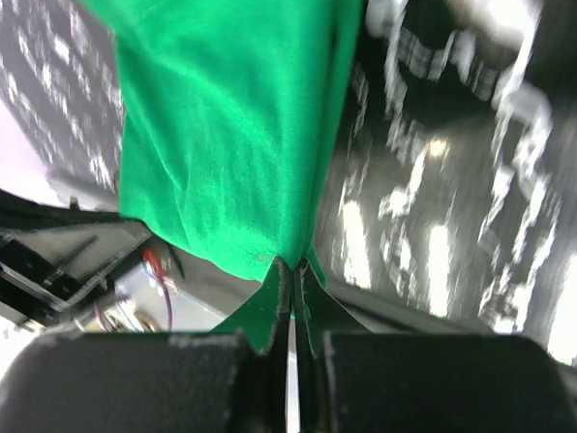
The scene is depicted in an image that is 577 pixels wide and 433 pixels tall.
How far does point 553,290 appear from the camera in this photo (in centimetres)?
18.0

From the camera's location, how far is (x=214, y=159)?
0.748ft

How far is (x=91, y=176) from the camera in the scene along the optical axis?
0.54m

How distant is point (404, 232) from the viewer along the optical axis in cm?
22.1

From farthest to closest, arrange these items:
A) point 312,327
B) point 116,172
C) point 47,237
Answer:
point 116,172 > point 47,237 > point 312,327

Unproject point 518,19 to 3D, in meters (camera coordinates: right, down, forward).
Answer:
(0.081, -0.069, 0.129)

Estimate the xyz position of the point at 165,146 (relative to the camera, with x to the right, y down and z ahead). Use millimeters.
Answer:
(-82, -47, 255)

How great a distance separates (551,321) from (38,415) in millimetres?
226

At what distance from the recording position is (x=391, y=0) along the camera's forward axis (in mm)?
152

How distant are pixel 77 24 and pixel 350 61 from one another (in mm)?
279

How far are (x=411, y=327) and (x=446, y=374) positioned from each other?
0.848 feet

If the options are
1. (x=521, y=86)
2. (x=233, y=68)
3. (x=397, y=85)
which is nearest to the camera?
(x=521, y=86)

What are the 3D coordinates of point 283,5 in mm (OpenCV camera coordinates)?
(-2, -92, 164)

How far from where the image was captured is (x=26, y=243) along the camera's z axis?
0.25m

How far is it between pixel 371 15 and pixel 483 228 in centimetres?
11.3

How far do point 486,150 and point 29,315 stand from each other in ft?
0.96

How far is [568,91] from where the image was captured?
0.13 metres

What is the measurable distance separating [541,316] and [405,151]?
0.368 feet

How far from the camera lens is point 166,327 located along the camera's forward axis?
30.58 inches

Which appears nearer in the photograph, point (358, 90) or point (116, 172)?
point (358, 90)

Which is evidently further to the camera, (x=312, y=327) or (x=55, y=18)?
(x=55, y=18)

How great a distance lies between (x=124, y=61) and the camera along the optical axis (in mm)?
255

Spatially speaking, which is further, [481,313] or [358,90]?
[481,313]
